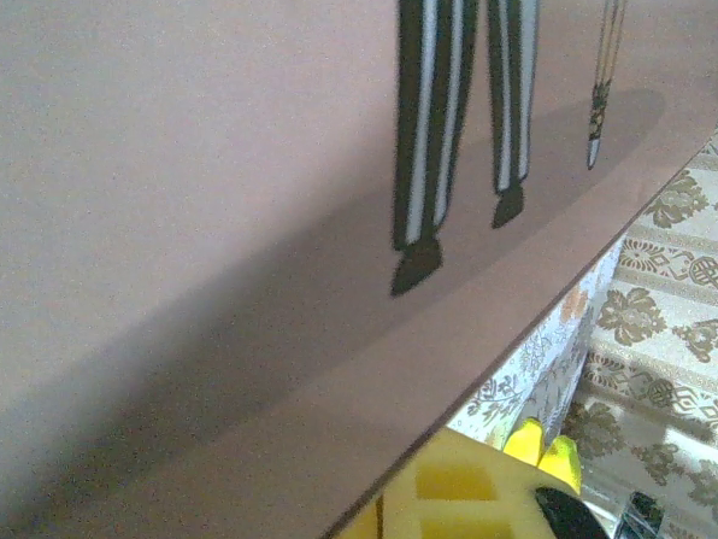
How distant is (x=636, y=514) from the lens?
0.39 metres

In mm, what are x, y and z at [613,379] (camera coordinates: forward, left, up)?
(534, -296, -127)

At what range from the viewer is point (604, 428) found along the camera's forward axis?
1.754 ft

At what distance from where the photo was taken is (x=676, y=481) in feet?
1.59

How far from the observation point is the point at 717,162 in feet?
1.62

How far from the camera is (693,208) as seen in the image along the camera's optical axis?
0.50 meters

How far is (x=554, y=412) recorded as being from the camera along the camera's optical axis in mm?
465

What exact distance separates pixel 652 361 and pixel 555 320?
8.91 inches

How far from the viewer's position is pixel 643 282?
52.6 centimetres

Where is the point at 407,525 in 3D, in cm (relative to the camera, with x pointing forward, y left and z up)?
(5.7, -0.6, -3.1)

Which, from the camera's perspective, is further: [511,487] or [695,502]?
[695,502]

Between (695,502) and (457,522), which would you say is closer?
(457,522)

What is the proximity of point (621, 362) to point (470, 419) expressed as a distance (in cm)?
33.6

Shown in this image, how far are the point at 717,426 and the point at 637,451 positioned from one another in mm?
83

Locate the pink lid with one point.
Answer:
(225, 214)

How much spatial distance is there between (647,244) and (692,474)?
24.9cm

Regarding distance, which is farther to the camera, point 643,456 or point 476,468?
point 643,456

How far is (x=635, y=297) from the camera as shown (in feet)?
1.74
